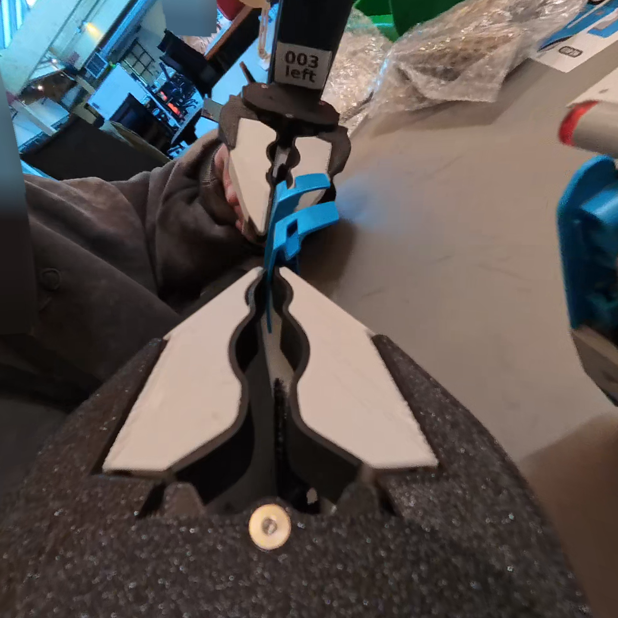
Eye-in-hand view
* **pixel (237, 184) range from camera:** 18.8cm.
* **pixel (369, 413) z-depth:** 7.6cm.
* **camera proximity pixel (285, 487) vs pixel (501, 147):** Pixel (285, 487).
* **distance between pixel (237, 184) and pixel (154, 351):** 12.9cm.
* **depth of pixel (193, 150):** 33.0cm.
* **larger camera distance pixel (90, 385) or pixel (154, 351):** Pixel (90, 385).
